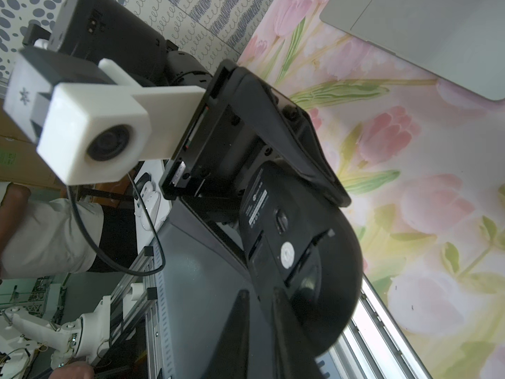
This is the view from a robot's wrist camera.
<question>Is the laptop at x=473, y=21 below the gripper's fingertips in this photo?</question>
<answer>no</answer>
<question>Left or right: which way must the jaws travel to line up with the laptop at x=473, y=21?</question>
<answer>right</answer>
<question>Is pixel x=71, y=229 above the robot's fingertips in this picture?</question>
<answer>yes</answer>
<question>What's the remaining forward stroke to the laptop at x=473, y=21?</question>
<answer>approximately 23.3 cm</answer>
